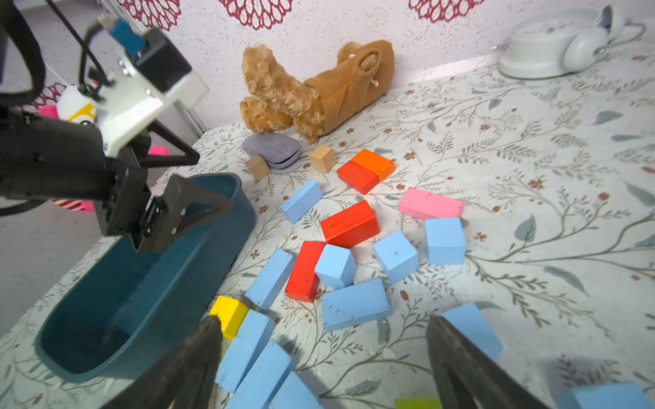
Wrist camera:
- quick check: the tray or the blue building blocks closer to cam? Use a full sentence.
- For the tray versus the blue building blocks, closer to the camera is the blue building blocks.
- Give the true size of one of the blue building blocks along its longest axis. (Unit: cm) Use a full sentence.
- From one end to the other, the blue building blocks is roughly 6.0 centimetres.
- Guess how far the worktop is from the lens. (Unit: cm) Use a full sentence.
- The worktop is at a depth of 25.5 centimetres.
